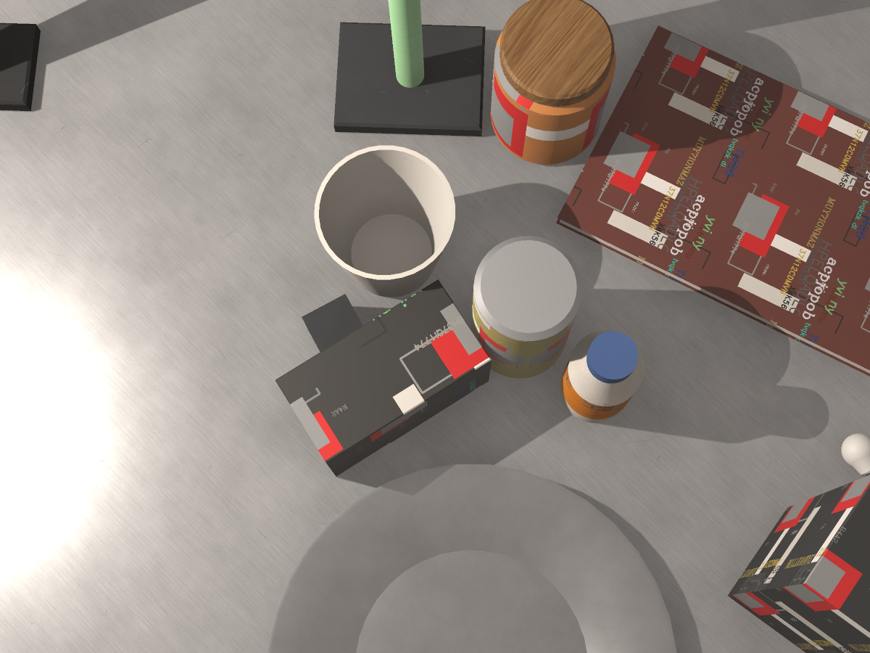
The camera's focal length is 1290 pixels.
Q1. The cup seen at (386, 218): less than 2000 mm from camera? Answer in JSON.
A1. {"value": true}

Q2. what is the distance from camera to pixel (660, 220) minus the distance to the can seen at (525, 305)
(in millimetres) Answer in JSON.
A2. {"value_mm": 126}

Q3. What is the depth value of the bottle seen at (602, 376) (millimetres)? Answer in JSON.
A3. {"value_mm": 776}

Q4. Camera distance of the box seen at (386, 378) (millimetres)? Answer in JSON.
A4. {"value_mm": 815}

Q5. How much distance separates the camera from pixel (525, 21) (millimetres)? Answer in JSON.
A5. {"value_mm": 825}

